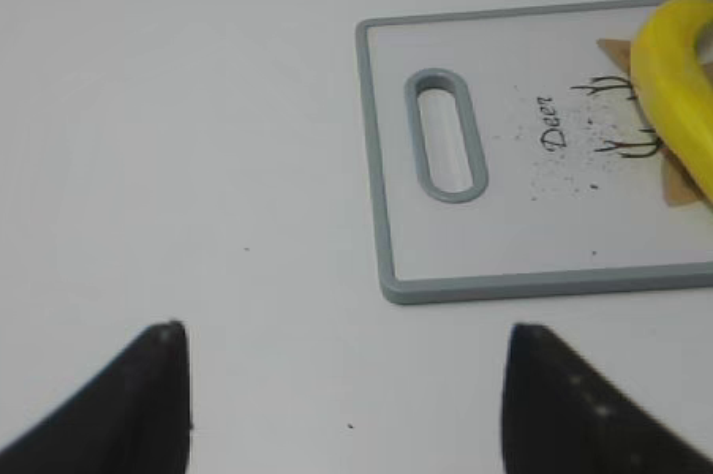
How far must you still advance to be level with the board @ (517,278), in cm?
25.6 cm

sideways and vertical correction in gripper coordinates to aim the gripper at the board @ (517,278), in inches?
right: 3.6 in, then down: 4.6 in

